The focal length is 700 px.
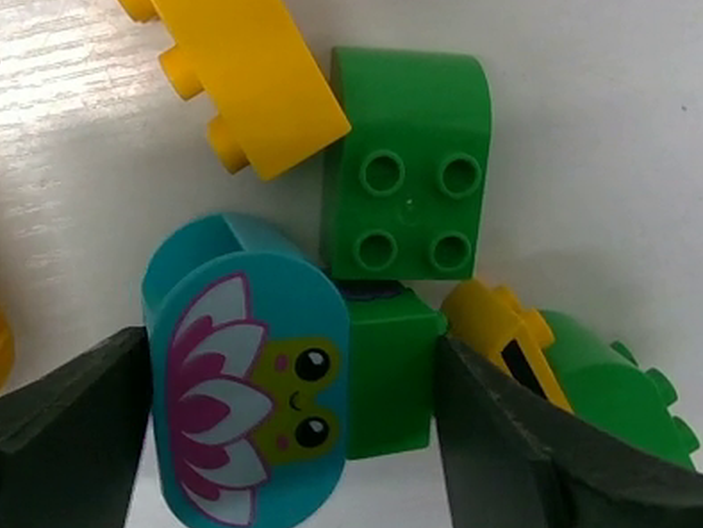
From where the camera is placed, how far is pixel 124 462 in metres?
0.13

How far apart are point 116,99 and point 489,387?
0.10 m

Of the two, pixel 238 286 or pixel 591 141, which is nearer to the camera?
pixel 238 286

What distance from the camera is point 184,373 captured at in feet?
0.41

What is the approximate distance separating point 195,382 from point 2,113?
0.233 ft

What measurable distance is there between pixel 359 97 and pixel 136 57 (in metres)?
0.05

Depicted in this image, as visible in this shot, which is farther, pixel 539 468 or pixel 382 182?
pixel 382 182

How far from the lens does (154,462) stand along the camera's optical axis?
0.17 m

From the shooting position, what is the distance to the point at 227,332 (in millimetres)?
126

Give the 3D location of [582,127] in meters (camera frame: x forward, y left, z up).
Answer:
(0.169, -0.055, 0.032)

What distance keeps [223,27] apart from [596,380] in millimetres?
106

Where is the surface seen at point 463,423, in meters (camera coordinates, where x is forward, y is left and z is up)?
(0.120, -0.019, -0.027)

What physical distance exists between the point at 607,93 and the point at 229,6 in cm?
9.5

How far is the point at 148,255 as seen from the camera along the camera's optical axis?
0.16 m

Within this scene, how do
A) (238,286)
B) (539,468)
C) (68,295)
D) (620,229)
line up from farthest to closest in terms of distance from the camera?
1. (620,229)
2. (68,295)
3. (238,286)
4. (539,468)

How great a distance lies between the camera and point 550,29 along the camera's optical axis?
0.527 ft

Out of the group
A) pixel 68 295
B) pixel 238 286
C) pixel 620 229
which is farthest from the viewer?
pixel 620 229

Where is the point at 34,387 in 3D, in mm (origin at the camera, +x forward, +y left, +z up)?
(105, 49, -19)

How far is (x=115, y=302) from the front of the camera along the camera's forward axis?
15.9cm

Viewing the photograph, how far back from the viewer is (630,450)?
87mm

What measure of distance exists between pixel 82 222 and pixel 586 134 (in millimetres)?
119

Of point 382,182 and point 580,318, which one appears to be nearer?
point 382,182

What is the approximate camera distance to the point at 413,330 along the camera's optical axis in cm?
14.0
